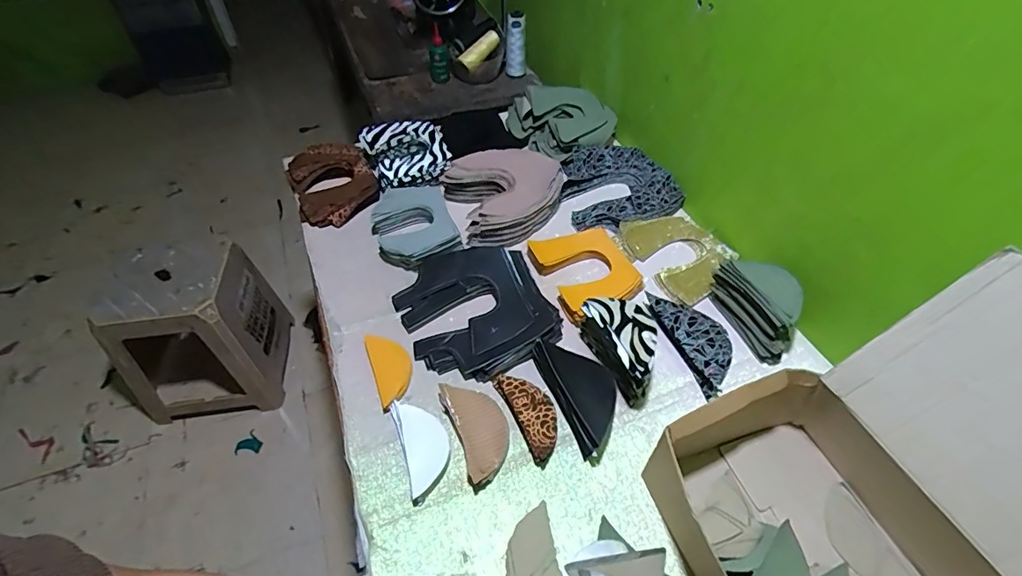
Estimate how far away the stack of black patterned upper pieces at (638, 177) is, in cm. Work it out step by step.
Opposite edges: (561, 191), (683, 192)
Real size ≈ 20.9 cm
Size in pixels = √((683 − 561)² + (192 − 191)²) = 122 px
Focal length ≈ 500 px
Depth = focal length × real size ÷ size in pixels = 500 × 20.9 ÷ 122 = 85.7 cm
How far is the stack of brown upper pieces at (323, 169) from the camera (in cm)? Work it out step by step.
Opposite edges: (289, 185), (379, 185)
Real size ≈ 15.7 cm
Size in pixels = 379 − 289 = 90 px
Depth = focal length × real size ÷ size in pixels = 500 × 15.7 ÷ 90 = 87.2 cm
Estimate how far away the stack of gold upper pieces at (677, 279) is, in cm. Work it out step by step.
Opposite edges: (621, 223), (708, 293)
Real size ≈ 17.1 cm
Size in pixels = √((708 − 621)² + (293 − 223)²) = 112 px
Depth = focal length × real size ÷ size in pixels = 500 × 17.1 ÷ 112 = 76.3 cm
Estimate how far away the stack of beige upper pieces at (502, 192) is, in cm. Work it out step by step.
Opposite edges: (440, 181), (564, 181)
Real size ≈ 20.6 cm
Size in pixels = 564 − 440 = 124 px
Depth = focal length × real size ÷ size in pixels = 500 × 20.6 ÷ 124 = 83.1 cm
